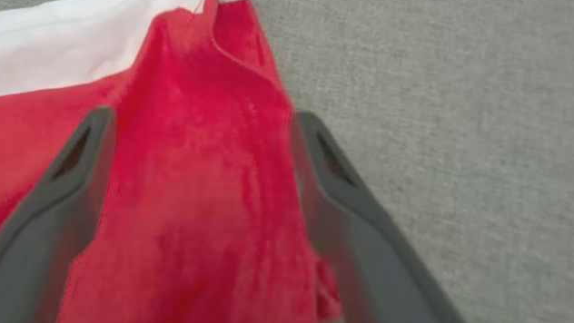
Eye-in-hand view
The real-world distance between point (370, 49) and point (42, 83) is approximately 12 cm.
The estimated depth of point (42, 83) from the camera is 15 cm.
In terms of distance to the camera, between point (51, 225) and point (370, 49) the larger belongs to point (370, 49).
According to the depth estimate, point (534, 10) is 18 cm from the camera.
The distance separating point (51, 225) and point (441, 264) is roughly 11 cm.
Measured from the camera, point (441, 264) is 14 cm away.
